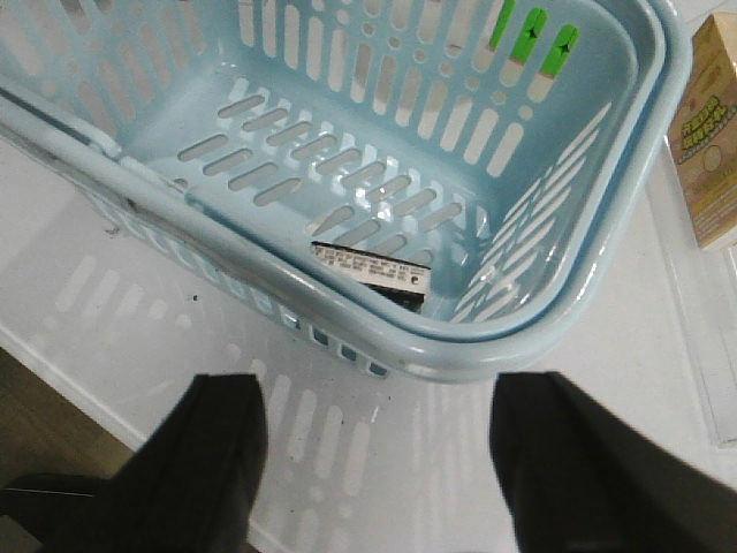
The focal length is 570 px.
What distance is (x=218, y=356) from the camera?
36.4 centimetres

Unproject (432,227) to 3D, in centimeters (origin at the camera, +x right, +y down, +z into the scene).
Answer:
(4.9, -2.6, 41.0)

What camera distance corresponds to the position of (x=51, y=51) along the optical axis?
0.31 m

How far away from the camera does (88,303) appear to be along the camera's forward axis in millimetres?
369

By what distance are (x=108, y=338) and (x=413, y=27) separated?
0.27 metres

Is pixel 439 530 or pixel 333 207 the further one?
pixel 333 207

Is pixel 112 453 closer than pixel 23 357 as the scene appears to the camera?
No

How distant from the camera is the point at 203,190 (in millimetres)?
404

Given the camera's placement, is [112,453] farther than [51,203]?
Yes

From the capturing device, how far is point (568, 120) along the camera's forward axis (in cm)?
32.8

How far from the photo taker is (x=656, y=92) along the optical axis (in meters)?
0.25

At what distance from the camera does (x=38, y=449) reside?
41.05 inches

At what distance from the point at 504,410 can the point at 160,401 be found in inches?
11.65

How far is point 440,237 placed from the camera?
1.334 ft

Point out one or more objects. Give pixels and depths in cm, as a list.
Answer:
- carton [712,145]: 41.8 cm
- dark tissue pack [374,272]: 32.9 cm

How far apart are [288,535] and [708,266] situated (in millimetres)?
355

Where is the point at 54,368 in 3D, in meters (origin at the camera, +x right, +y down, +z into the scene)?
(-0.190, 0.064, 0.351)

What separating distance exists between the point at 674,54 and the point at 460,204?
0.607 ft
